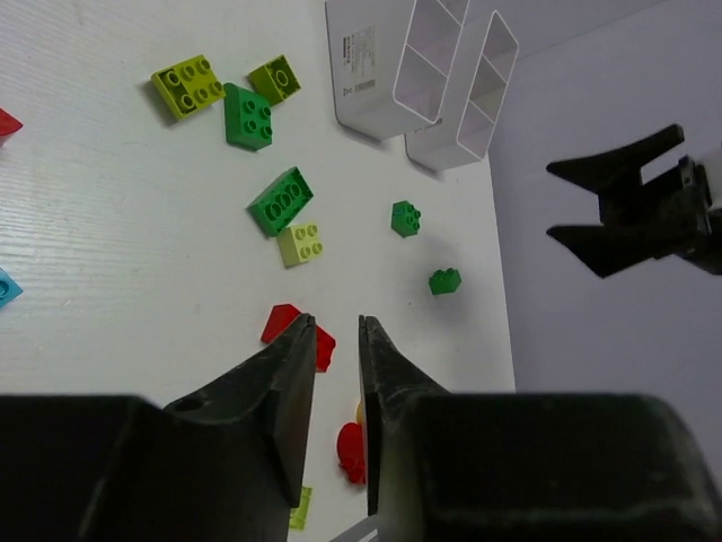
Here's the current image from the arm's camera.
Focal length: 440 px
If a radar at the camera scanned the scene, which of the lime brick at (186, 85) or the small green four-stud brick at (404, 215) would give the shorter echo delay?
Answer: the lime brick
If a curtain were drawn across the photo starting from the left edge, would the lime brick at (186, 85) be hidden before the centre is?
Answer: yes
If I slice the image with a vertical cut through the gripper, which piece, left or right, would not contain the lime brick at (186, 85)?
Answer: right
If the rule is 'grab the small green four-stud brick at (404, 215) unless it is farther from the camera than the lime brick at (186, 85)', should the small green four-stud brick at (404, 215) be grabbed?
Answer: no
